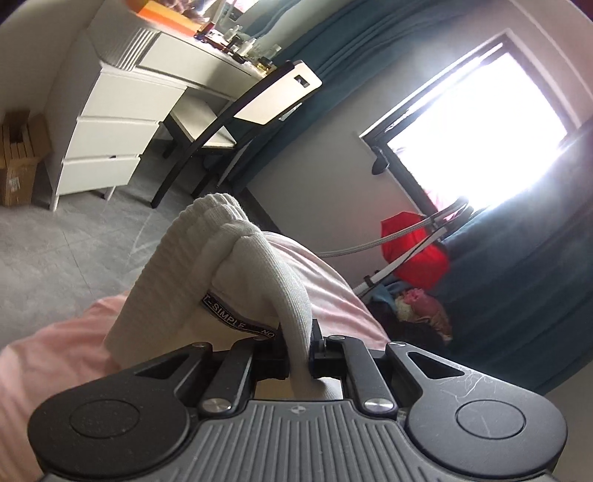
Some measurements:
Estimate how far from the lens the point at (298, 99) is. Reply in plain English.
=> Around 122.6 cm.
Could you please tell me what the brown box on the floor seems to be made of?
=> The brown box seems to be made of cardboard.
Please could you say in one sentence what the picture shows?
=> The picture shows a robotic gripper holding a pale knitted garment over pink bedding in a room with a desk, a chair and a curtained window.
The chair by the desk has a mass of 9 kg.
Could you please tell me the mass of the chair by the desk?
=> The chair by the desk has a mass of 9 kg.
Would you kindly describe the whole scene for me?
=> The view is tilted and shows a room with a white desk with drawers, a chair and a grey floor, along with a bright window between dark blue curtains. In the foreground, a dark gripper holds a cream ribbed fabric item with a dark label above a pink surface. A bright red object and some bundled fabrics are near the window.
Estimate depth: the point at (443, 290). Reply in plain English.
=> It's 133.6 cm away.
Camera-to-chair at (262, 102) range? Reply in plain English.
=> It's roughly 105.8 cm from the lens.
